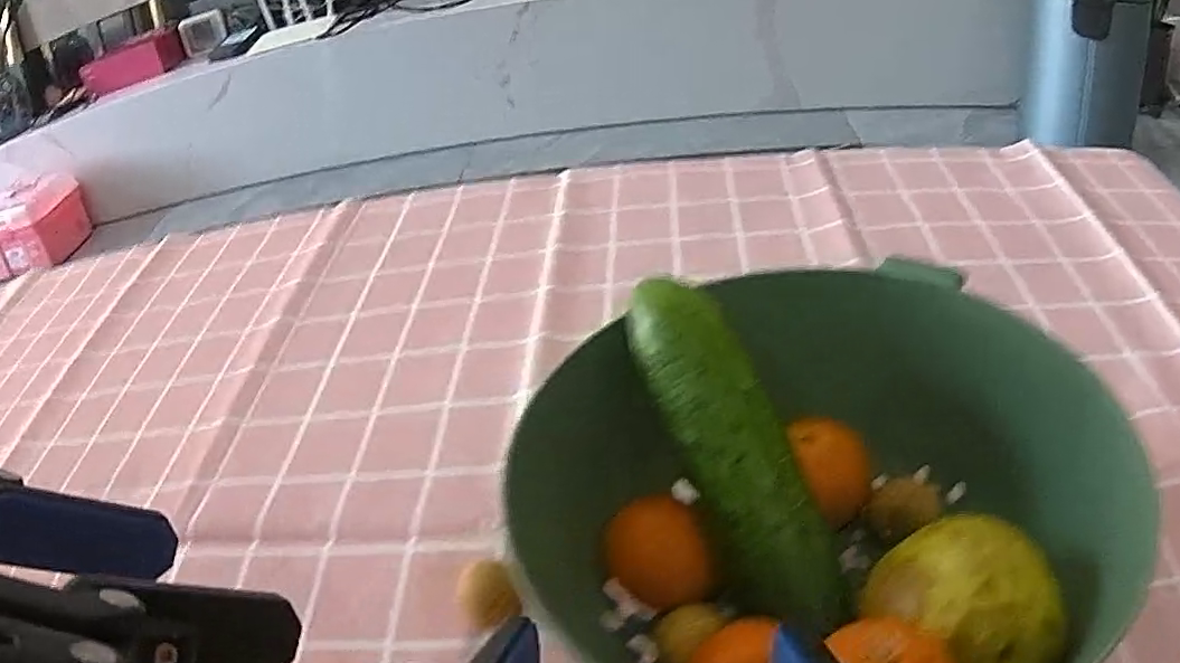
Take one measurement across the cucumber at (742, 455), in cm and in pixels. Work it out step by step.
Real span: about 3.3 cm
Opposite edges: (690, 477), (786, 437)
Span in the image = sqrt((786 - 690)^2 + (477 - 437)^2) = 104 px
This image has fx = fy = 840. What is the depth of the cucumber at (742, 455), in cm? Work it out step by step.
Distance = focal length * real span / span in the image = 840 * 3.3 / 104 = 26.7 cm
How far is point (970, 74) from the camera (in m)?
1.604
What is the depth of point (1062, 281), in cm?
43.4
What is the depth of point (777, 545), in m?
0.255
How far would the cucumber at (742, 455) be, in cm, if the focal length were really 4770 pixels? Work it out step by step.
Distance = focal length * real span / span in the image = 4770 * 3.3 / 104 = 151.4 cm
